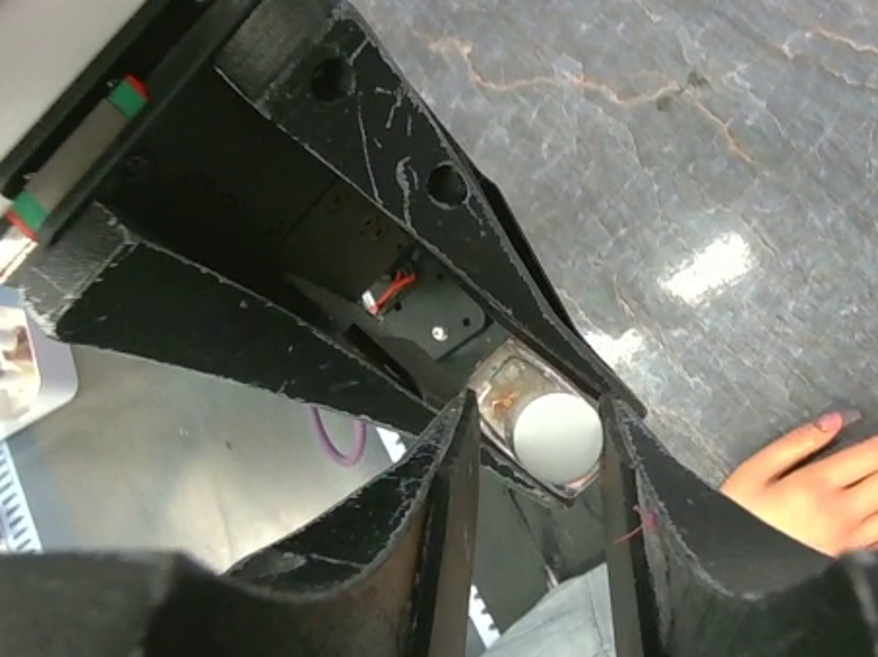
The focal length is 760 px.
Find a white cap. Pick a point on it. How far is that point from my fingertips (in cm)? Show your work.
Where the fingertips would meet: at (538, 414), depth ≈ 14.9 cm
White cap: at (559, 431), depth ≈ 12.9 cm
Forward = object depth − fingertip depth = 12.9 − 14.9 = -2.0 cm
Right of the fingertips ≈ 0.4 cm
Down from the fingertips ≈ 0.0 cm
Total distance = √(forward² + right² + down²) = √((-2.0)² + 0.4² + 0.0²) = 2.0 cm
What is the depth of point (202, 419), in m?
0.607
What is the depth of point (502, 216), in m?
0.201
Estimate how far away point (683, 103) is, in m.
0.508
